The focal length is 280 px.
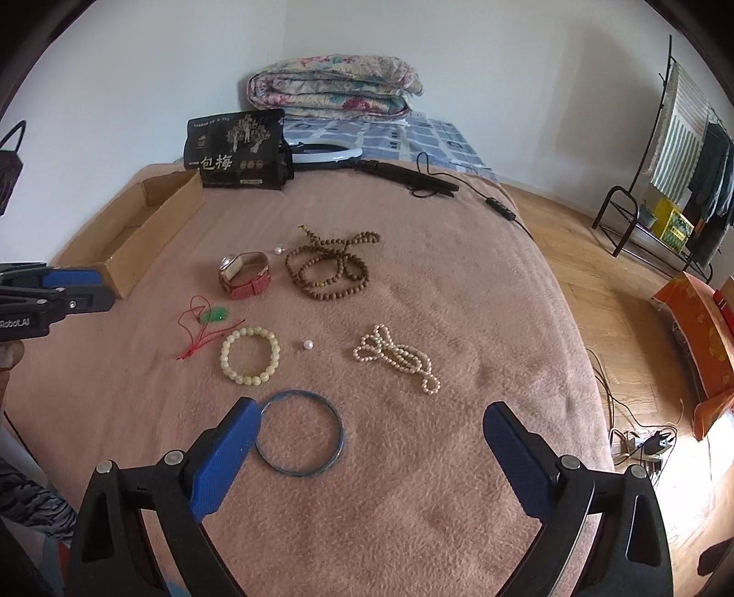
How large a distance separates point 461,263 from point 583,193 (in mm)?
1945

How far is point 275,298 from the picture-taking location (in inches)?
11.08

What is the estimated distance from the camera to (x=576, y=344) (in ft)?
0.932

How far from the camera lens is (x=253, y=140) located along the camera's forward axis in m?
0.403

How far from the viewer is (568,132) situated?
1141 millimetres

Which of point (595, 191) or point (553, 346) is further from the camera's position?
point (595, 191)

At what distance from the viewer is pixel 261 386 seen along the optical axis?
219 mm

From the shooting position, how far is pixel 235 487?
0.536 feet

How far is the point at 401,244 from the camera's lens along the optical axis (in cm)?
36.1

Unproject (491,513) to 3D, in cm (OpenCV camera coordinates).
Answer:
(9.4, 14.9, 16.4)

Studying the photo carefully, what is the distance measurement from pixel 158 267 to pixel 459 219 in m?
0.465

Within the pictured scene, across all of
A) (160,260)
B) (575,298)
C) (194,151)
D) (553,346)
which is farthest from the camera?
(575,298)

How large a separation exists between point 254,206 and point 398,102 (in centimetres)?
93.8

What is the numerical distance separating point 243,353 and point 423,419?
0.166 m

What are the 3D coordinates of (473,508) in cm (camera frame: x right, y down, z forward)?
(7.9, 14.3, 16.7)

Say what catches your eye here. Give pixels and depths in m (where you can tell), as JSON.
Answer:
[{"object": "ring light", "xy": [327, 151]}, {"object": "watch", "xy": [245, 274]}, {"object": "dark bangle", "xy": [298, 434]}, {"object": "folded quilt", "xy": [334, 87], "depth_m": 0.874}, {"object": "empty cardboard box", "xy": [132, 230]}, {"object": "red cord", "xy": [204, 339]}]

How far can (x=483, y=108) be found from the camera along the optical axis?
1196 millimetres

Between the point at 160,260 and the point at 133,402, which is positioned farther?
the point at 160,260
